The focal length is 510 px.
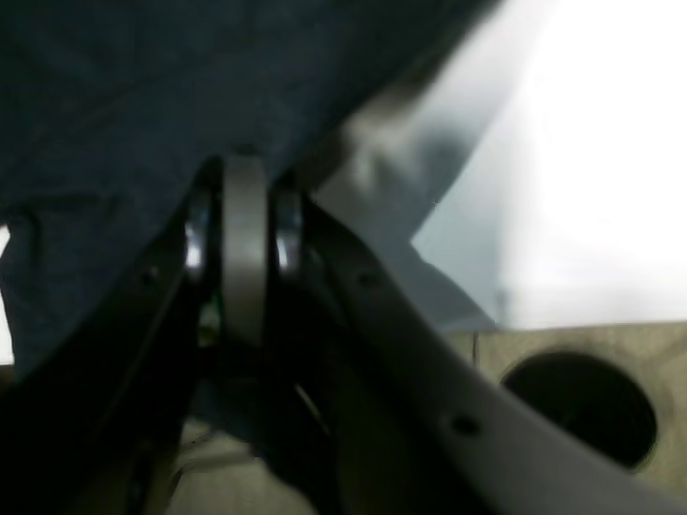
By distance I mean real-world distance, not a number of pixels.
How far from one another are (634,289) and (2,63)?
0.706ft

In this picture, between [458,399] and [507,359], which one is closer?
[458,399]

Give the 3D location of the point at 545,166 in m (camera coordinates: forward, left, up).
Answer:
(0.151, -0.054, 0.025)

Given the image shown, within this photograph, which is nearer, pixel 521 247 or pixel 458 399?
pixel 458 399

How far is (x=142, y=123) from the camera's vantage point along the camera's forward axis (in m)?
0.160

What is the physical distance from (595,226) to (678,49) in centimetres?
4.6

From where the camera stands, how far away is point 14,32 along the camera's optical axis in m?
0.161

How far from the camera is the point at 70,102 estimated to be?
16.3 cm

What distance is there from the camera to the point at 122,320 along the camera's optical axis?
0.235ft

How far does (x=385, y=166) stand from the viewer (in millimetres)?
158

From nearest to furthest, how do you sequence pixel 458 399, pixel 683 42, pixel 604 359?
pixel 458 399
pixel 683 42
pixel 604 359

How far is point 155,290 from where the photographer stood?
0.259 feet

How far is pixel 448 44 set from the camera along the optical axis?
0.142 metres

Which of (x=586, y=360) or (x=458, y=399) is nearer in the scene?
(x=458, y=399)

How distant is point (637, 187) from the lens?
148mm

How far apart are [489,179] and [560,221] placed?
22mm

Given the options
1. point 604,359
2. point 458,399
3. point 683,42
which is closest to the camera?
point 458,399

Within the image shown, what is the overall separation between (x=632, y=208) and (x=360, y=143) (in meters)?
0.073

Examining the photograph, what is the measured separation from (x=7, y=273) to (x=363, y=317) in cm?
16.3

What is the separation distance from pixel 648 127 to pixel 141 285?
13.2 cm

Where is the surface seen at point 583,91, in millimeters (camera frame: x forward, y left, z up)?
(145, -61, 44)

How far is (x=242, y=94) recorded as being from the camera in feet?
0.500

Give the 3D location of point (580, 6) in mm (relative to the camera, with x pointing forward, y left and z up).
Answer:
(140, -59, 64)
